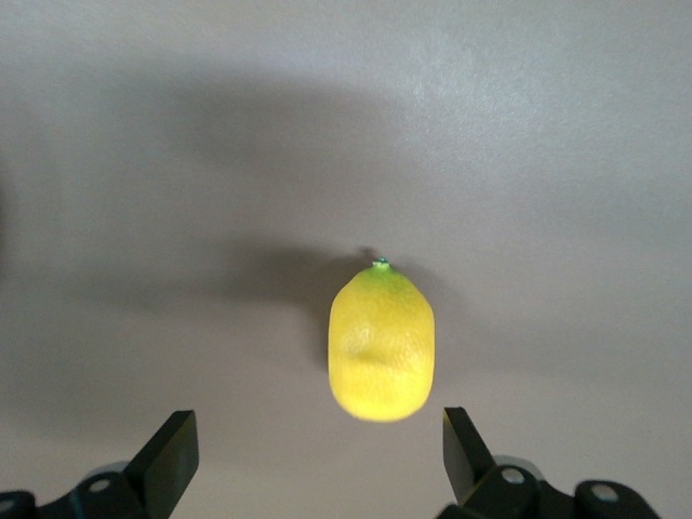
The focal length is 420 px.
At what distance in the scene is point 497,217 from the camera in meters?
0.232

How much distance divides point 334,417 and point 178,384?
0.351 feet

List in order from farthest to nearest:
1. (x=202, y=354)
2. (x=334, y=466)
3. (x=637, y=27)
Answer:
(x=334, y=466)
(x=202, y=354)
(x=637, y=27)

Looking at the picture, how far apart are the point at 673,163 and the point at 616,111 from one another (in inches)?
1.70

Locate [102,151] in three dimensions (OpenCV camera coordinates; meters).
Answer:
(-0.134, -0.060, 0.226)

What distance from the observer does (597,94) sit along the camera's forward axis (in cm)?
20.8

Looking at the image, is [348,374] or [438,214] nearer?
[348,374]

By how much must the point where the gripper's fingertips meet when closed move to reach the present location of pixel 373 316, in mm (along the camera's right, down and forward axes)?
(23, -34, 36)

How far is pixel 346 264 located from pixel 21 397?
24.7 cm

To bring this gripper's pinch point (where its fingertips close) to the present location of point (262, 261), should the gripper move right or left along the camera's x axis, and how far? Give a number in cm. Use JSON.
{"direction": "left", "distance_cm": 4.0}

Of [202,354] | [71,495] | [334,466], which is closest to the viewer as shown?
[71,495]

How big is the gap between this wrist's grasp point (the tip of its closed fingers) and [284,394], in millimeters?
122

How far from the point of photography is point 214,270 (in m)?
0.249

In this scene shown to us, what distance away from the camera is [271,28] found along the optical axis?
0.203 metres

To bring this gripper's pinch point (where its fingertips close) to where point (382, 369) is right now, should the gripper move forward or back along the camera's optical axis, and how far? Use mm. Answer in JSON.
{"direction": "forward", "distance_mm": 36}

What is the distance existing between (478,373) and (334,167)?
0.520 ft

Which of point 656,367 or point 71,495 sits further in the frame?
point 656,367

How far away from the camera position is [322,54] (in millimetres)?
206

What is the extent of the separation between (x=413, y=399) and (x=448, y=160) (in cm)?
12.5

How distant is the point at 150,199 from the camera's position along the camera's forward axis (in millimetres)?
235

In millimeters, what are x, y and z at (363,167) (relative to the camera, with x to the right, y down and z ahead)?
(8, -51, 225)

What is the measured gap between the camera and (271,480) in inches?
12.04

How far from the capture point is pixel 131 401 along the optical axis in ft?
0.934

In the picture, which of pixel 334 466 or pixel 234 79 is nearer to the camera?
pixel 234 79

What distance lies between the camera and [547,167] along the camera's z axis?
0.221m

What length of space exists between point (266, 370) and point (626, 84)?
258mm

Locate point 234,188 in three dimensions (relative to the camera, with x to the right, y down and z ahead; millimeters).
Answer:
(-63, -40, 231)
